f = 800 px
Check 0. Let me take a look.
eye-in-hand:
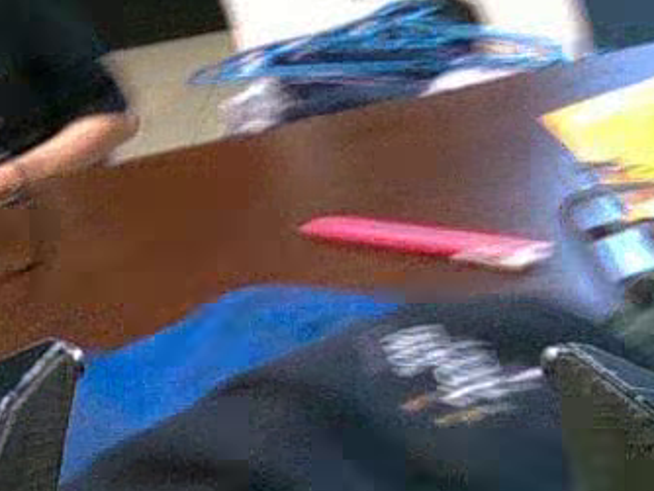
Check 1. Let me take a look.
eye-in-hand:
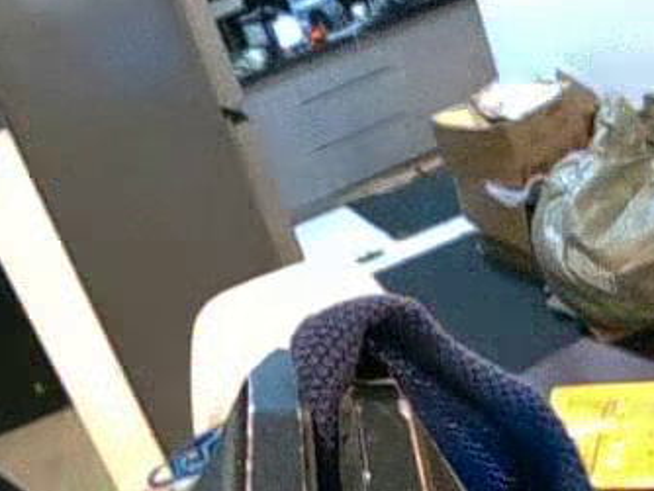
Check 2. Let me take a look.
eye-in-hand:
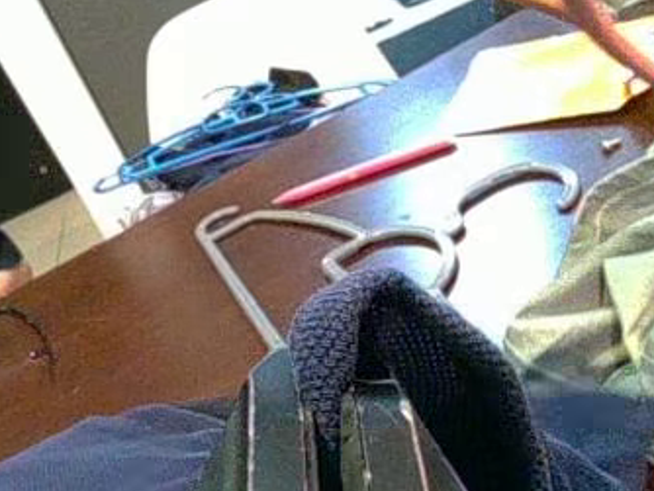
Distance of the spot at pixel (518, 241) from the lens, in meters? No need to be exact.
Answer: 0.43 m.
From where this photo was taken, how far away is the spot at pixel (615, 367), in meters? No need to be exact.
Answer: 0.28 m.
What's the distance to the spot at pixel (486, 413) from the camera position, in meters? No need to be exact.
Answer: 0.10 m.
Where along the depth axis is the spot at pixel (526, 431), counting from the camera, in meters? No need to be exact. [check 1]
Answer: 0.10 m.
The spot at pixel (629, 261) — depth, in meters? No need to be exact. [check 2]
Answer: 0.30 m.
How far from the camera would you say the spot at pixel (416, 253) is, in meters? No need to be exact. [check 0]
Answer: 0.42 m.
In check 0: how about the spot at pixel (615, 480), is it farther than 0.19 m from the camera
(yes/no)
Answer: No.
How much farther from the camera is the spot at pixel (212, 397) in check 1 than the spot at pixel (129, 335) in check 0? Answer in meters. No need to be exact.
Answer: 0.56 m.
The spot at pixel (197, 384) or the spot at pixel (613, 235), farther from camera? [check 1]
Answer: The spot at pixel (613, 235).
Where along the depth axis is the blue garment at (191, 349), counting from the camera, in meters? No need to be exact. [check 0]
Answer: 0.39 m.
